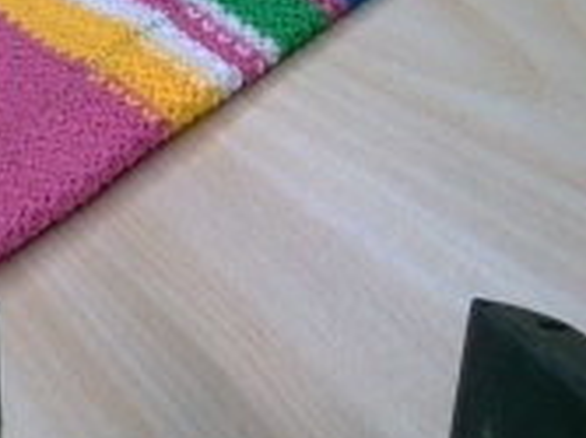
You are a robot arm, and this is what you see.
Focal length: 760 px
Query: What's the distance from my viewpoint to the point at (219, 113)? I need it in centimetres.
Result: 17.7 centimetres
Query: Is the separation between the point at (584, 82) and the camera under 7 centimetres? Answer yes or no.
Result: no
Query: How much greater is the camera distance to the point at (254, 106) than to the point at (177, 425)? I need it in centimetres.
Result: 3.9 centimetres
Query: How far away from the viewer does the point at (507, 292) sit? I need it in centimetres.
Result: 14.4 centimetres
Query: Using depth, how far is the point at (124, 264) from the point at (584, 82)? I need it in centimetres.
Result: 9.9 centimetres
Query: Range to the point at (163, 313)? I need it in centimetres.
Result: 15.1 centimetres
